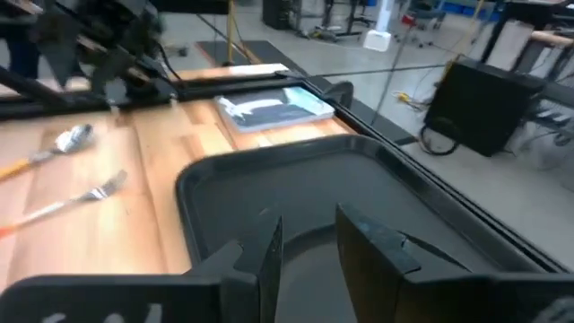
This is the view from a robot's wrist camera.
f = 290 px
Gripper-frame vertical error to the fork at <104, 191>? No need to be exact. 0.11 meters down
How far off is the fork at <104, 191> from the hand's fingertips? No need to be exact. around 0.37 meters
